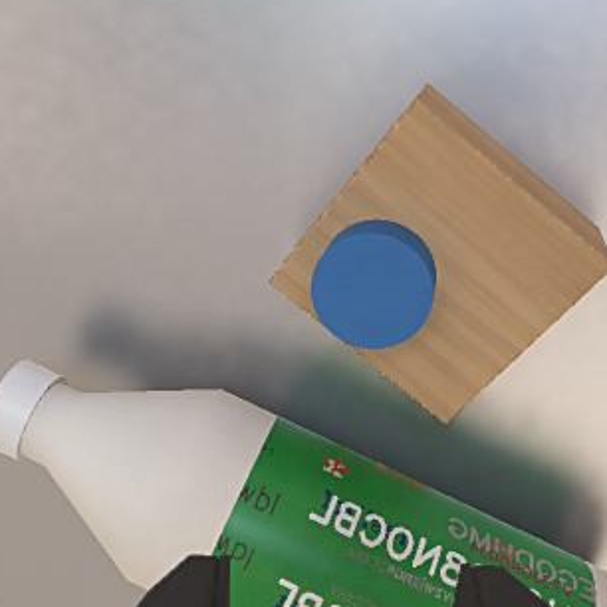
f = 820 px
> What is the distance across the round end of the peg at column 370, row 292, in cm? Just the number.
3.1
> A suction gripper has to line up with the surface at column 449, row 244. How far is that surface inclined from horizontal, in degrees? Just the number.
0
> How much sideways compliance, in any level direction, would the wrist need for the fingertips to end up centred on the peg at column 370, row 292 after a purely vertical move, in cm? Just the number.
1.5
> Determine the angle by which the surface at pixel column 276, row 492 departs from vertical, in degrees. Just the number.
34
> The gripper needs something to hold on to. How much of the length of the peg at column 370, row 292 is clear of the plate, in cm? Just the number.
1.3
